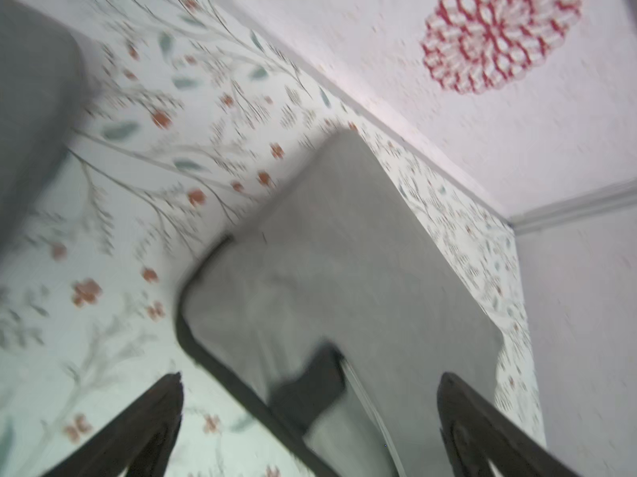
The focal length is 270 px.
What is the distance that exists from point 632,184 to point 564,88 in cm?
29.6

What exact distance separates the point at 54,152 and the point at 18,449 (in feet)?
0.551

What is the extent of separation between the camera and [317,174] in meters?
0.300

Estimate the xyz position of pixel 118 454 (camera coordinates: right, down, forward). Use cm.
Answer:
(-4.8, 4.9, 6.5)

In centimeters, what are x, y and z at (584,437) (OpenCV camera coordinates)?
(49.0, 34.3, 49.3)

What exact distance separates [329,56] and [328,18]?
0.042 m

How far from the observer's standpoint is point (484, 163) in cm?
51.5

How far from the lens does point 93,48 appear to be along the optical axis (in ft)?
0.714

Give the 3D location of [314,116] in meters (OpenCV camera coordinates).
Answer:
(-0.005, -0.144, 0.335)

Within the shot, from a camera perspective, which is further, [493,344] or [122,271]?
[493,344]

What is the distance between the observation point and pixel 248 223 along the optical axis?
248mm

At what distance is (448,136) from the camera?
1.560 feet

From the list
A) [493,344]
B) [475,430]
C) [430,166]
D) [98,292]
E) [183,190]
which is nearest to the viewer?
[475,430]

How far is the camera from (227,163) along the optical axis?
25.6 cm

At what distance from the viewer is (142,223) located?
20.7 cm

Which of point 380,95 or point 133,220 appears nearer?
point 133,220

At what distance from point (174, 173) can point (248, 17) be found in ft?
0.733

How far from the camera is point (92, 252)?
0.187 meters

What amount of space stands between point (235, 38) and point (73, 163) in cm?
21.0

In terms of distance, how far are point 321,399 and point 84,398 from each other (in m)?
0.162

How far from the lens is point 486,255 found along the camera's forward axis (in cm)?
51.0

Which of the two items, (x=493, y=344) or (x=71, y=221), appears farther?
(x=493, y=344)

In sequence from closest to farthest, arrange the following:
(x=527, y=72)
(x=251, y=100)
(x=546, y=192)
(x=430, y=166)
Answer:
(x=251, y=100)
(x=527, y=72)
(x=430, y=166)
(x=546, y=192)
